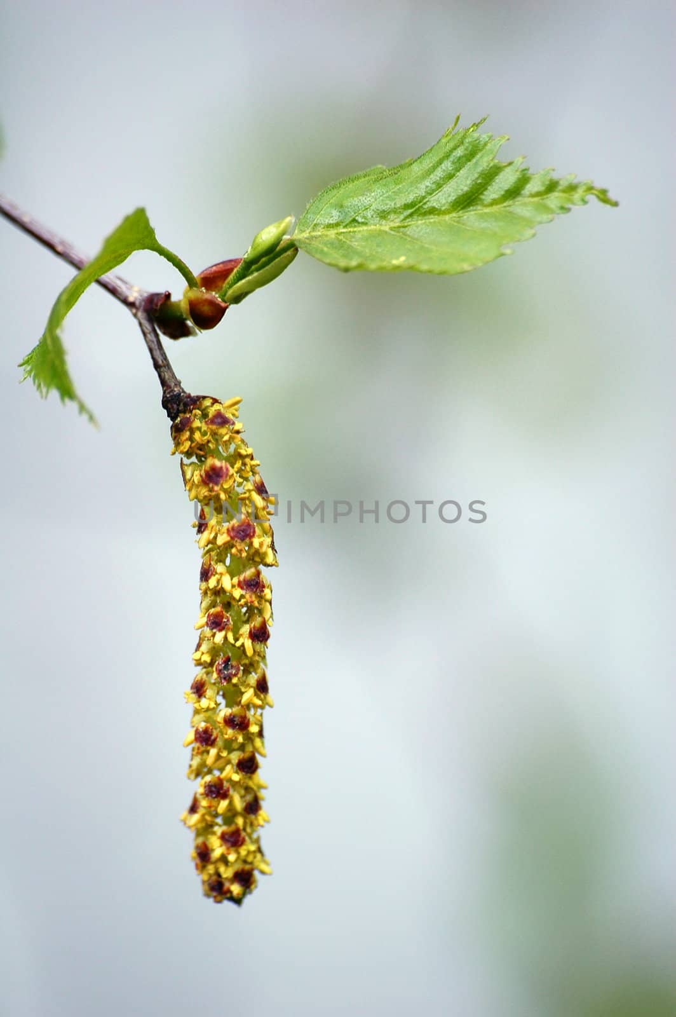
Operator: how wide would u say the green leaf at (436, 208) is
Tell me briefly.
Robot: The green leaf at (436, 208) is roughly 0.010 m across.
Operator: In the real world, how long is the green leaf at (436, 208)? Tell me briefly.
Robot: The true length of the green leaf at (436, 208), not its pixel size, is 0.026 m.
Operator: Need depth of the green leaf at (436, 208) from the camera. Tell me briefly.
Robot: The green leaf at (436, 208) has a depth from the camera of 0.105 m.
